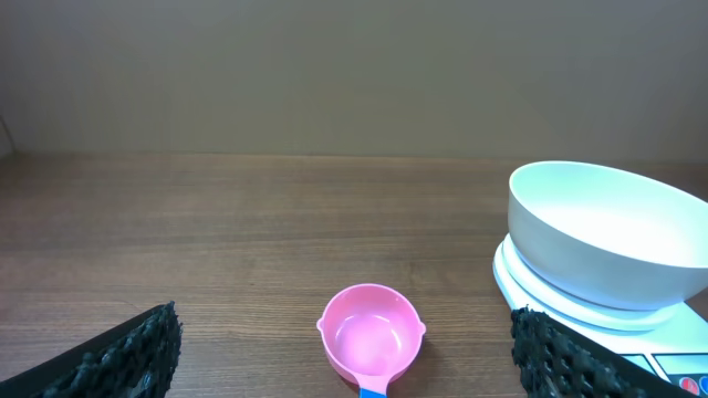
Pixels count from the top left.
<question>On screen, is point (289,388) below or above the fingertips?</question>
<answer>below</answer>
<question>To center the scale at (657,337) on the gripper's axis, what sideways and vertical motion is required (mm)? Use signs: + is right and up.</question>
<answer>+236, -146</answer>
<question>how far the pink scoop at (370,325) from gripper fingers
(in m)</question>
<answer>0.219</answer>
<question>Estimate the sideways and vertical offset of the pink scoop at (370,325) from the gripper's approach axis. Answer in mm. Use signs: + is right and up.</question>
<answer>+13, -156</answer>
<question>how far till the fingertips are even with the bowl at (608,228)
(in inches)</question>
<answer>9.5</answer>
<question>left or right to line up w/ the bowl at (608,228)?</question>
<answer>right</answer>
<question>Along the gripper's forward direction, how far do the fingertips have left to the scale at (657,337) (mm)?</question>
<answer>131</answer>
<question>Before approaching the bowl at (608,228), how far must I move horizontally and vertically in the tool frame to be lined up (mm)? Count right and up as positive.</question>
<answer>+259, -113</answer>
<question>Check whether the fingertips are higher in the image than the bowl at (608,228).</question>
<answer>no</answer>
